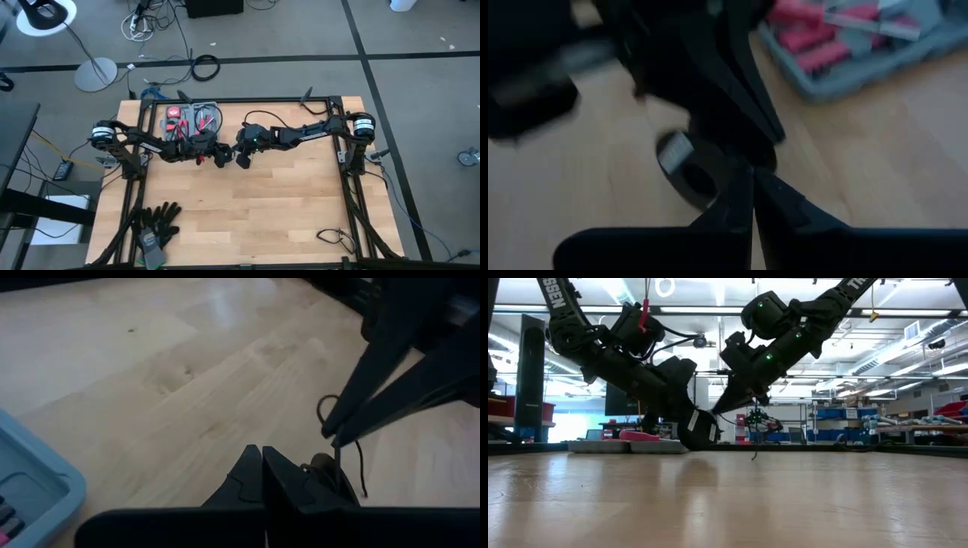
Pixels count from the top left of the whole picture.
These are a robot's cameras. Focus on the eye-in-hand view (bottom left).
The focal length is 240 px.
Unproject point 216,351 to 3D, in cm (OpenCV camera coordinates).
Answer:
(-2.6, -6.7, 25.4)

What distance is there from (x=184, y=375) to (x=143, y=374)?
1.35 inches

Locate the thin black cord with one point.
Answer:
(361,467)

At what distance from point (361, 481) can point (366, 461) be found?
27 millimetres

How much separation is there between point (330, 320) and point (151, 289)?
0.284 meters

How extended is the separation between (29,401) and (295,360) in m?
0.251

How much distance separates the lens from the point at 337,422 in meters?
0.106

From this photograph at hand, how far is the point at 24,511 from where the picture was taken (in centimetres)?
11.6

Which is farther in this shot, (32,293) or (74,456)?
(32,293)

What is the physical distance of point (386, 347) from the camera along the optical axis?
0.339 ft

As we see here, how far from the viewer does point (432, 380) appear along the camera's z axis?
0.093m

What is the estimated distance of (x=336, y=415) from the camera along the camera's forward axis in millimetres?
106

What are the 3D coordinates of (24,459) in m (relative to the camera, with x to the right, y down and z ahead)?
(-0.114, 0.023, 0.126)

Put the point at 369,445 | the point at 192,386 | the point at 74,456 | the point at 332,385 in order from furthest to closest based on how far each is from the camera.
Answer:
1. the point at 332,385
2. the point at 369,445
3. the point at 192,386
4. the point at 74,456

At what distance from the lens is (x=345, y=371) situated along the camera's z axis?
31.7 cm

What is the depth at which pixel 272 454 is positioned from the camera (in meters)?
0.094

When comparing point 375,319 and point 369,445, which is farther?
point 369,445

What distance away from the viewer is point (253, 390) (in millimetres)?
235
